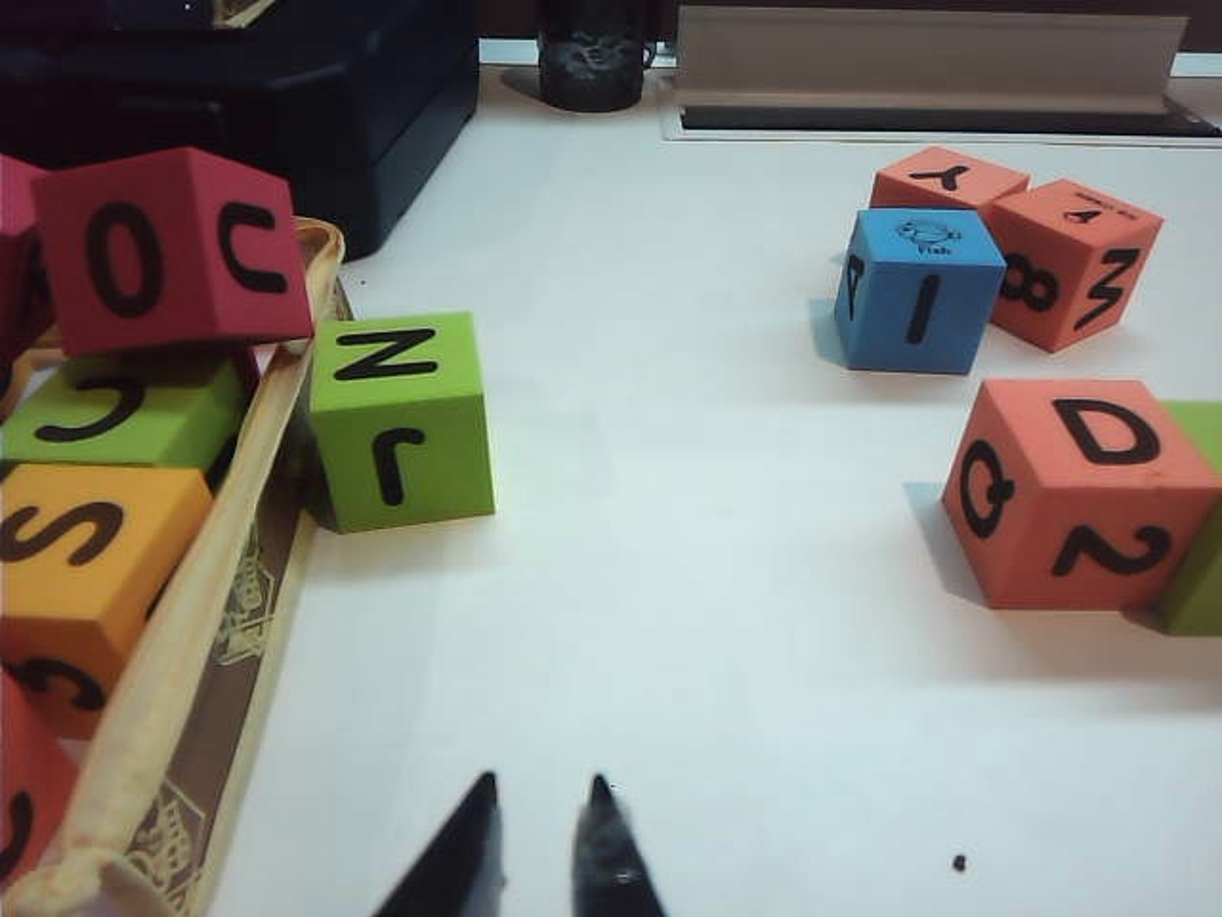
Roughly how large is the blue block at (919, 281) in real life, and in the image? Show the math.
Physical size ≈ 6.7 cm
Edge pixels: (916, 371), (923, 209)
Size in the image = √((923 - 916)² + (371 - 209)²) = 162 px
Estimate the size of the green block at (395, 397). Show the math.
Physical size ≈ 6.7 cm
Edge pixels: (387, 319), (409, 523)
Size in the image = √((409 - 387)² + (523 - 319)²) = 205 px
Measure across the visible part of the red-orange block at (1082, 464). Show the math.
Physical size ≈ 6.9 cm
Edge pixels: (1082, 381), (1082, 608)
Size in the image = 608 - 381 = 227 px
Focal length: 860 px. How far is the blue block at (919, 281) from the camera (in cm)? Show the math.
Depth = focal length · physical size / size in the image = 860 · 6.7 / 162 = 35.6 cm
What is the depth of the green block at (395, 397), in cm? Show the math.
Depth = focal length · physical size / size in the image = 860 · 6.7 / 205 = 28.1 cm
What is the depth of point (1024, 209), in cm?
36.9
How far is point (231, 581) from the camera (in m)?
0.206
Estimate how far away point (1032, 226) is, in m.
0.363
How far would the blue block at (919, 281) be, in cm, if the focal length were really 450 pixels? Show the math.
Depth = focal length · physical size / size in the image = 450 · 6.7 / 162 = 18.6 cm
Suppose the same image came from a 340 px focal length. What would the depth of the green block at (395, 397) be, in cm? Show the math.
Depth = focal length · physical size / size in the image = 340 · 6.7 / 205 = 11.1 cm
